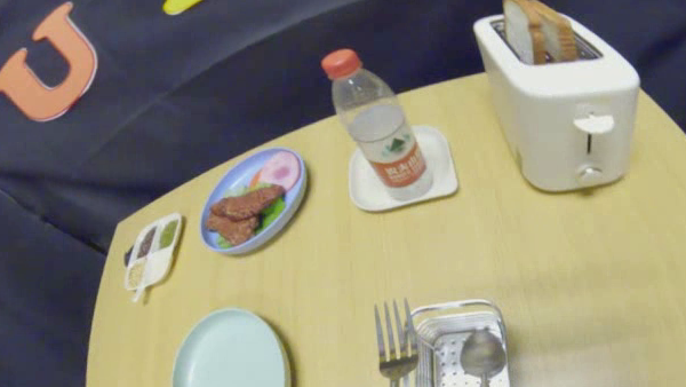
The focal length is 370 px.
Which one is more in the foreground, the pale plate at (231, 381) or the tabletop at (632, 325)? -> tabletop
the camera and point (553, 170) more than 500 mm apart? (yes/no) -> no
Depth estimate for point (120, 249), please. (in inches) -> 31
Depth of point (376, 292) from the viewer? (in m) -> 0.40
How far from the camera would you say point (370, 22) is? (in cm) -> 63
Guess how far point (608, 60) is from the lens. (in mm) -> 251
